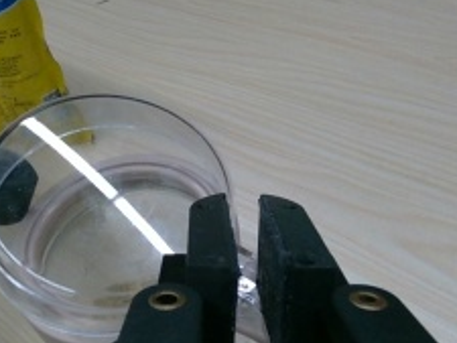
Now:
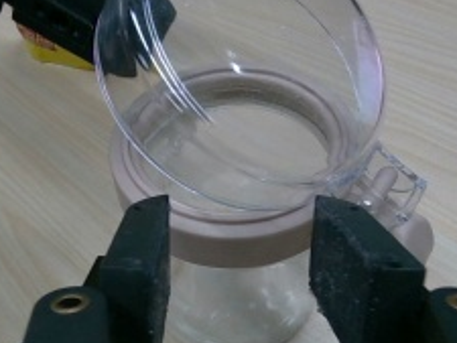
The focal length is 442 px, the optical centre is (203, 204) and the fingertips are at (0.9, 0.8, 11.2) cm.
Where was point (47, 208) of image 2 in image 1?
out of view
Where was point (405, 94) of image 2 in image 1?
[325, 136]
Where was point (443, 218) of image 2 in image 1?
[365, 260]
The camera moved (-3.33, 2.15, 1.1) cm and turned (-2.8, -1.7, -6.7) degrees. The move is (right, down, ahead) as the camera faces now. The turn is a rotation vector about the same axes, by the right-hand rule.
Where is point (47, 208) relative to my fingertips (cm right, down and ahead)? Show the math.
Same point in image 1: out of view, so can't triangulate
Depth by eye ~ 24.6 cm
Right of the camera = (x - centre x) * depth / focal length = (47 - 203) * 24.6 / 442 = -8.7 cm
Down from the camera = (y - centre y) * depth / focal length = (208 - 204) * 24.6 / 442 = 0.2 cm
From the fingertips = (right, down, depth) - fingertips = (-8.7, 0.2, 24.6) - (0.9, 0.8, 11.2) = (-9.6, -0.6, 13.4) cm
If I closed now, would that point be between the fingertips? no
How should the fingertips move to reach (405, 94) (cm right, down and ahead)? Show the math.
Same point in image 1: (325, 136)
Lens distortion: small
Without the rotation = (325, 136) rotated by (2.8, 1.7, 6.7) degrees = (349, 129)
Shift in x = 349 - 405 = -56 px
Pixels from centre = 349 - 203 = 146 px
Depth = (focal length * move right - pixels from centre * move ahead) / shift = (442 * (-3.33) - 146 * 1.1) / (-56) = (-1471.86 - 160.6) / (-56) = -1632.46 / (-56) = 29.2 cm
Right of the camera = (x - centre x) * depth / focal length = (405 - 203) * 29.2 / 442 = 13.3 cm
Down from the camera = (y - centre y) * depth / focal length = (94 - 204) * 29.2 / 442 = -7.3 cm
From the fingertips = (right, down, depth) - fingertips = (13.3, -7.3, 29.2) - (0.9, 0.8, 11.2) = (12.4, -8.1, 18.0) cm
If I closed now, would that point be between the fingertips? no
